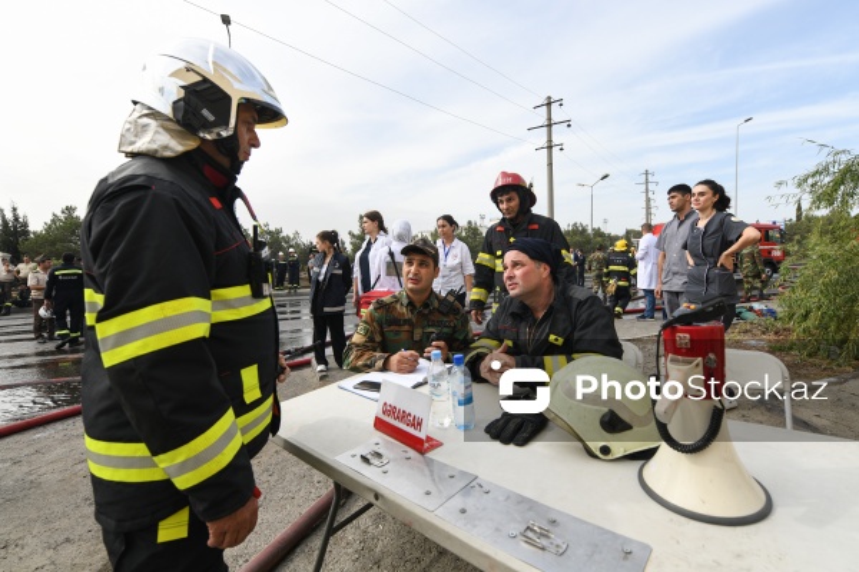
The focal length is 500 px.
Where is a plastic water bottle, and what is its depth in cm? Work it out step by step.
Position in the image: (461, 393)
Endpoints: (458, 353), (464, 429)
Apparent size = √((464 - 458)² + (429 - 353)²) = 76 px
Actual size ≈ 21.9 cm
Depth = focal length × actual size / apparent size = 500 × 21.9 / 76 = 144.1 cm
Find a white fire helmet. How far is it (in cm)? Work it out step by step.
Position in the image: (206, 87)
Endpoints: (143, 72), (282, 109)
Apparent size = √((282 - 143)² + (109 - 72)²) = 144 px
Actual size ≈ 31.2 cm
Depth = focal length × actual size / apparent size = 500 × 31.2 / 144 = 108.3 cm
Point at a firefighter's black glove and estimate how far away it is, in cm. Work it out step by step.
Position in the image: (516, 428)
Endpoints: (486, 432), (547, 422)
Apparent size = √((547 - 486)² + (432 - 422)²) = 62 px
Actual size ≈ 16.7 cm
Depth = focal length × actual size / apparent size = 500 × 16.7 / 62 = 134.7 cm
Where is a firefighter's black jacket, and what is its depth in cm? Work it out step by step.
Position in the image: (173, 345)
Endpoints: (168, 159), (176, 511)
Apparent size = √((176 - 168)² + (511 - 159)²) = 352 px
Actual size ≈ 66.0 cm
Depth = focal length × actual size / apparent size = 500 × 66.0 / 352 = 93.8 cm
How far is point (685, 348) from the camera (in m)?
0.965
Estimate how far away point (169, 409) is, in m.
0.886
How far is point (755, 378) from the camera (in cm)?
182.4
